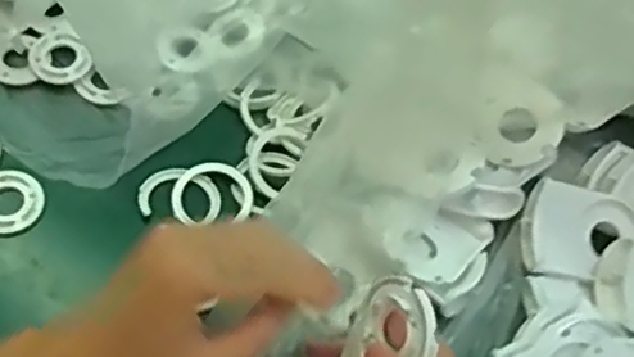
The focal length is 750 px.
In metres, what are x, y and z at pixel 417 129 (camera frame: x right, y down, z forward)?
(0.059, -0.030, 0.459)

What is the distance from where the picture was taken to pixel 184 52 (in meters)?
0.525

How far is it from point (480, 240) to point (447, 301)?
0.059 metres

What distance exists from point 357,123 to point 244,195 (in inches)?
3.50

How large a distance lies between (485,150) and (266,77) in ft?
0.506

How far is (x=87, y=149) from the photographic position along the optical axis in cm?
48.3

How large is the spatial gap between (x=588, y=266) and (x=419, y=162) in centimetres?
12.9

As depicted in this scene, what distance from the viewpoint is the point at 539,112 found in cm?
50.2

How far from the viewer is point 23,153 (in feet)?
1.535

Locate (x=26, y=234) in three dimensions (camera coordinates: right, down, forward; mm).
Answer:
(-178, 34, 437)

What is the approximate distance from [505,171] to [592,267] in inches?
3.12

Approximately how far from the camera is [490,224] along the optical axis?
1.610ft

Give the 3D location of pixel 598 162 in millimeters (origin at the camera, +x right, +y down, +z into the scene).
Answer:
(187, -11, 533)

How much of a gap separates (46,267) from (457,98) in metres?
0.264

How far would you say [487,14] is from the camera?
1.400 feet

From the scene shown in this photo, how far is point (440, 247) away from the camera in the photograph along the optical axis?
474mm

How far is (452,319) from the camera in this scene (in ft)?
1.491

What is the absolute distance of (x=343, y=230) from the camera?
1.516 feet
